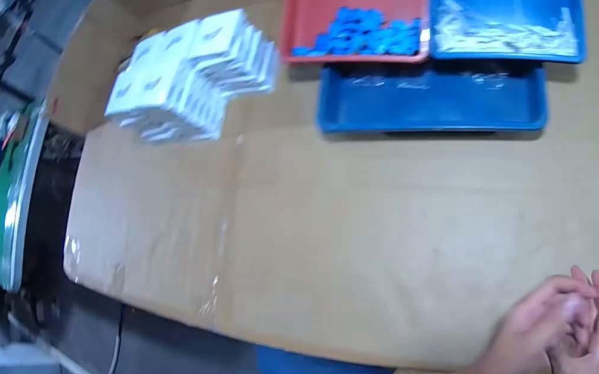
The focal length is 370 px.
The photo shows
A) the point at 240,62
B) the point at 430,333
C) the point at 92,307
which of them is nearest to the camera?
the point at 430,333

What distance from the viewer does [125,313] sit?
165.5 centimetres

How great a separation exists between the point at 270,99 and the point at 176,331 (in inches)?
49.82

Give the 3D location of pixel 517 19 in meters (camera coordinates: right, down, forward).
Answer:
(0.315, -0.266, 0.448)

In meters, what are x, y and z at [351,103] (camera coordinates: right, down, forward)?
(0.082, -0.139, 0.594)

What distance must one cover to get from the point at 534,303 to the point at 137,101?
64.9 cm

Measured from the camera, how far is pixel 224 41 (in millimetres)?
580

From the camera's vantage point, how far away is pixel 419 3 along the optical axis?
0.500 m

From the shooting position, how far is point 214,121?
0.692 meters

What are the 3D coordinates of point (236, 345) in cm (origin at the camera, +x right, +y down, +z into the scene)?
(-29.7, 65.3, 144.3)

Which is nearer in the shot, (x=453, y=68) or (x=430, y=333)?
(x=430, y=333)

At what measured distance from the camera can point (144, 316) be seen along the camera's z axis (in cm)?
159.8

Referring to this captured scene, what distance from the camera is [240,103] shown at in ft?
2.350

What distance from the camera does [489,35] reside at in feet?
1.539

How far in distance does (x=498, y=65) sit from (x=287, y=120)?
0.368m

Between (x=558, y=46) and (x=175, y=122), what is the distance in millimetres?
655

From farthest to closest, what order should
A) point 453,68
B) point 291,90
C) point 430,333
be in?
1. point 291,90
2. point 453,68
3. point 430,333

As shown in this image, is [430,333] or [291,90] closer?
[430,333]

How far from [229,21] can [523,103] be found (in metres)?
0.503

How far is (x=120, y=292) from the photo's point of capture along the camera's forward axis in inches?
29.13

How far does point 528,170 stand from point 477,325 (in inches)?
9.43

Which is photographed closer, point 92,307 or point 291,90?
point 291,90

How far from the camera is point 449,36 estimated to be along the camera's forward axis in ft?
1.617
